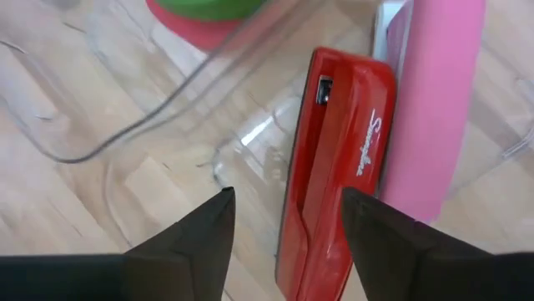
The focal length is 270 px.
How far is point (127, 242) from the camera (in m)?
0.263
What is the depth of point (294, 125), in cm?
22.4
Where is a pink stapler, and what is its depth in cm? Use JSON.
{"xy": [430, 109], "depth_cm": 13.8}
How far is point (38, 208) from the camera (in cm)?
28.1
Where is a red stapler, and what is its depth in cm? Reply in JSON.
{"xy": [334, 168], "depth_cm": 15.4}
